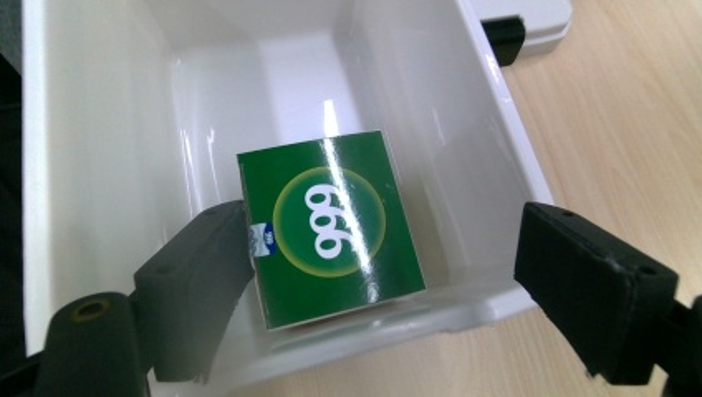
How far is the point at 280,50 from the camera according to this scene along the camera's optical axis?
0.283 meters

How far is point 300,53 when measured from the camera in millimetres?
285

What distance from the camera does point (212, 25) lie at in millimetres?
254

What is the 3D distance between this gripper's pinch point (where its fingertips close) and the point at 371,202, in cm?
6.3

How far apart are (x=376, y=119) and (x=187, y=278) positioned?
224 mm

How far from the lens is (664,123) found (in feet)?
0.989

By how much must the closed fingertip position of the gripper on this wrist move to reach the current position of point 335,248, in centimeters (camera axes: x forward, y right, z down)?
(5.5, -1.6, 1.7)

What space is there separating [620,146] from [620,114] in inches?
1.17

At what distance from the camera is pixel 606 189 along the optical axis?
0.279 meters

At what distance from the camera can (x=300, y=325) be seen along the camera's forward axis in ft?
0.533

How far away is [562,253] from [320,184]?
0.116m

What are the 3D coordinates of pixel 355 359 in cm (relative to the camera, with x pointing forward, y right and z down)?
(23.0, 0.3, 10.4)

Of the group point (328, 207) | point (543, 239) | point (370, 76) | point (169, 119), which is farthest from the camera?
point (370, 76)

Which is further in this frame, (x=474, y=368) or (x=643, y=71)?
(x=643, y=71)

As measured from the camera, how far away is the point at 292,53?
0.933ft

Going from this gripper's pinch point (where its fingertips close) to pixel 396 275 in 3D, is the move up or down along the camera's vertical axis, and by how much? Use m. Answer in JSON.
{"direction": "down", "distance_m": 0.029}

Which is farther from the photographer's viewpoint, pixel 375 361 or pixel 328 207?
pixel 375 361

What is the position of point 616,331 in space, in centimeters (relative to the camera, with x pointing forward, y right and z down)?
(6.7, 5.0, 2.5)

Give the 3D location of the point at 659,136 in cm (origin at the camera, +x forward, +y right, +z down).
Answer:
(29.8, 25.8, -5.1)

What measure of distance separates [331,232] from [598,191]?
23.0 cm

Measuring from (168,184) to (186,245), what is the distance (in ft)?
0.551

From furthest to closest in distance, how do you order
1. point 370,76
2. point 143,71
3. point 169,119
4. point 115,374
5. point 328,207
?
1. point 370,76
2. point 169,119
3. point 143,71
4. point 328,207
5. point 115,374

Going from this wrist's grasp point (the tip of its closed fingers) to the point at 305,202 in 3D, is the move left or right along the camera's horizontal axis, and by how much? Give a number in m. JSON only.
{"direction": "left", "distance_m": 0.030}

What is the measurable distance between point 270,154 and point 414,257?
0.086 m

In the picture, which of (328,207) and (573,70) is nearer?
(328,207)

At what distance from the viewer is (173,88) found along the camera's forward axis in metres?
0.263

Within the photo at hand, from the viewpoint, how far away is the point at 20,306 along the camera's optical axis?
0.915 feet
